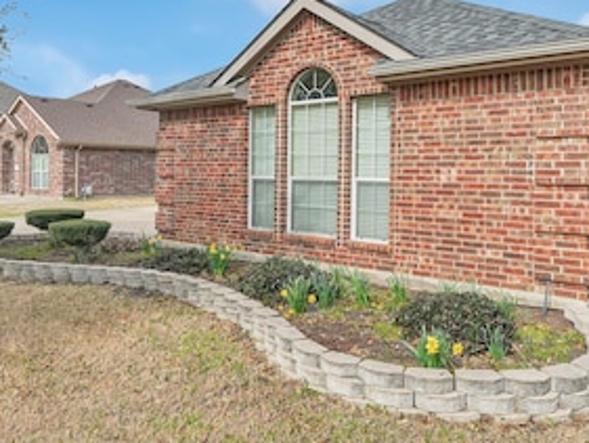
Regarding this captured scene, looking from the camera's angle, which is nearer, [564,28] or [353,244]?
[564,28]

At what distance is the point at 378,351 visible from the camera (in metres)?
4.78

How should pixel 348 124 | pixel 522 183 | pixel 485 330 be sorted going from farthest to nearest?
pixel 348 124
pixel 522 183
pixel 485 330

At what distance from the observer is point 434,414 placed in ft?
13.4

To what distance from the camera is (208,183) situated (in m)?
9.19

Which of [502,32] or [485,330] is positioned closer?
[485,330]

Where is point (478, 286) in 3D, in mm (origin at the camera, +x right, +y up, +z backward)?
(2133, -714, -6482)

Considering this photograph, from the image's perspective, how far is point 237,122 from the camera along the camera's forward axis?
28.2ft

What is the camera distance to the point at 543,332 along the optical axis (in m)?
5.20

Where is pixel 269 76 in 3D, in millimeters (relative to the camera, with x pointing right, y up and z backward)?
(-387, 2227, -8076)

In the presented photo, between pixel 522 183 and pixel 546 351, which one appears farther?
pixel 522 183

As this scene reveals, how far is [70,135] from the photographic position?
2383 centimetres

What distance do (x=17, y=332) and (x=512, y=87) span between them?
6040 millimetres

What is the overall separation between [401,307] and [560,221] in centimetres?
194

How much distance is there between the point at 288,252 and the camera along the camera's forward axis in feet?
27.1

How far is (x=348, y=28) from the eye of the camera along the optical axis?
706 centimetres

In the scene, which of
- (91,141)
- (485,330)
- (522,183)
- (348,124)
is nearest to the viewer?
(485,330)

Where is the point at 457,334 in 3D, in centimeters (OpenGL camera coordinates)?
(138, -93, -477)

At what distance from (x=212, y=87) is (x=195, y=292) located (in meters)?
3.46

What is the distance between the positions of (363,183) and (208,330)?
2969 mm

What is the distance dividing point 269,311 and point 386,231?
7.52ft

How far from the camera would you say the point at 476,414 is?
4071 mm

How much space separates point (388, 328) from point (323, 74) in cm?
389
